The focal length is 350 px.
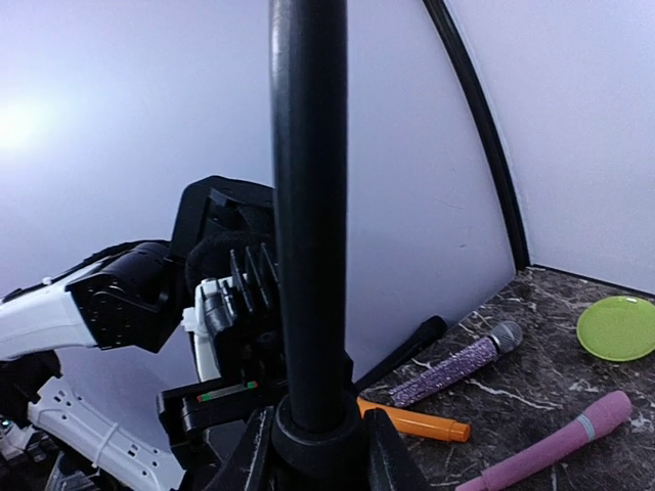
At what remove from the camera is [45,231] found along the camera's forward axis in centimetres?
42.8

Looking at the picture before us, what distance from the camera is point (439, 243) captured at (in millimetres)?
659

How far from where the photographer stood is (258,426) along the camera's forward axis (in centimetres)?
8.1

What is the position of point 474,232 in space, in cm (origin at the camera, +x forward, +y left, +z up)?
(68.7, -32.8, 2.9)

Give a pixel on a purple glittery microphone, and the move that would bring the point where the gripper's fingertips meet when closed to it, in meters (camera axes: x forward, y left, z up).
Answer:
[450,371], offset (0.398, -0.204, -0.141)

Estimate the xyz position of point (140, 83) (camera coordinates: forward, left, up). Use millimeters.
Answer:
(446, 268, 247)

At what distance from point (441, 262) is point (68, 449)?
0.80 metres

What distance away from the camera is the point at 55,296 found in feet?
0.70

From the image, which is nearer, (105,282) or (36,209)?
(105,282)

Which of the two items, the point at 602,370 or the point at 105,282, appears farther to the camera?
the point at 602,370

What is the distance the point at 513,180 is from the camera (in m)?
0.67

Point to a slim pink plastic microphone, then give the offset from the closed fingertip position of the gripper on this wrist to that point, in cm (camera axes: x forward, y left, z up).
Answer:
(558,439), offset (20.0, -27.5, -16.9)

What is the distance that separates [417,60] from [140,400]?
0.81m

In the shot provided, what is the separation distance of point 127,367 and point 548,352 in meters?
0.69

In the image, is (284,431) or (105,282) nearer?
(284,431)

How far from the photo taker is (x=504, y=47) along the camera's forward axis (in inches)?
20.24

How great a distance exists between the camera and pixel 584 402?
0.34 m

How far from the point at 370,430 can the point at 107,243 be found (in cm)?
51.3

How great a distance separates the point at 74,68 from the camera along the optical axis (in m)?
0.40
